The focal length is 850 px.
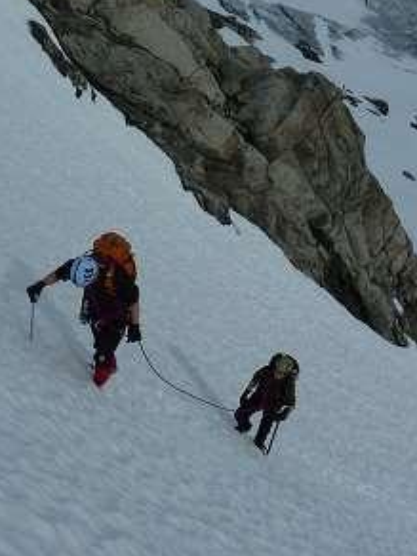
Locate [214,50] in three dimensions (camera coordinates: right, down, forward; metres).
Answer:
(0.21, -8.53, 31.82)

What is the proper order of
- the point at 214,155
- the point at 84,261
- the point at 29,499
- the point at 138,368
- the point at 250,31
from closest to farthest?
the point at 29,499 → the point at 84,261 → the point at 138,368 → the point at 214,155 → the point at 250,31

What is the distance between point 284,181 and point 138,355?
1709cm

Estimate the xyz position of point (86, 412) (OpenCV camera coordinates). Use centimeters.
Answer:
(-133, 146, 926)

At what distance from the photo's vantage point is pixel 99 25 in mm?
28155

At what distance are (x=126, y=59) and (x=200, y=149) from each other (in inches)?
149

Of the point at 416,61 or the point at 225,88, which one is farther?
the point at 416,61

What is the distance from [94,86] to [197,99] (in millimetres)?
3559

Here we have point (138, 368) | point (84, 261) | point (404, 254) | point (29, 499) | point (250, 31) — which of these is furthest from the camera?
point (250, 31)

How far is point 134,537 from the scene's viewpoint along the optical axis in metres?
7.17

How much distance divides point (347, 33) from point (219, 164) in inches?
2100

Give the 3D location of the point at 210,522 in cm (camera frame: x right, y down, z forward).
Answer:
(1, 250, 887)

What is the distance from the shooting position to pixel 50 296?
464 inches

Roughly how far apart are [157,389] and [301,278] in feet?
45.0

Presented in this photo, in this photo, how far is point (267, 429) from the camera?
40.7 feet

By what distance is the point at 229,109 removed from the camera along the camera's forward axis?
3055cm

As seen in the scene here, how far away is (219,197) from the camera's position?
2543cm

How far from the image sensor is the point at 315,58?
69782 millimetres

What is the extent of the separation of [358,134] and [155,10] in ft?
31.7

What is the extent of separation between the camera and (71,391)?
9.42 m

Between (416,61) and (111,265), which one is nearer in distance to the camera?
(111,265)

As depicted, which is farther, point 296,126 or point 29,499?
point 296,126

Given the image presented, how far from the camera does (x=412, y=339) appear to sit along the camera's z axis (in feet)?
99.4
